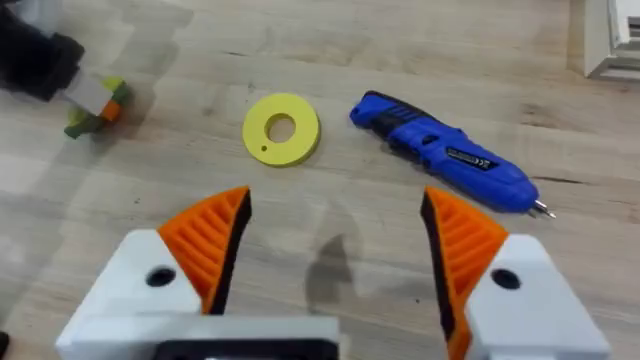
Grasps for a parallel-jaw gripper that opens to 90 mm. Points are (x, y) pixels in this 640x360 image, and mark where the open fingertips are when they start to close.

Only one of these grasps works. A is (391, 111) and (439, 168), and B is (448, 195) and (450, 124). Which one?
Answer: B

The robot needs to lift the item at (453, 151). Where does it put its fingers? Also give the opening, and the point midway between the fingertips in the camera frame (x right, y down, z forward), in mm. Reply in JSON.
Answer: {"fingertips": [[421, 179], [454, 124]], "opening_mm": 74, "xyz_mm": [125, -25, 402]}

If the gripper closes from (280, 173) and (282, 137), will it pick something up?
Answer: Yes

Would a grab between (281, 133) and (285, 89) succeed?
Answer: Yes

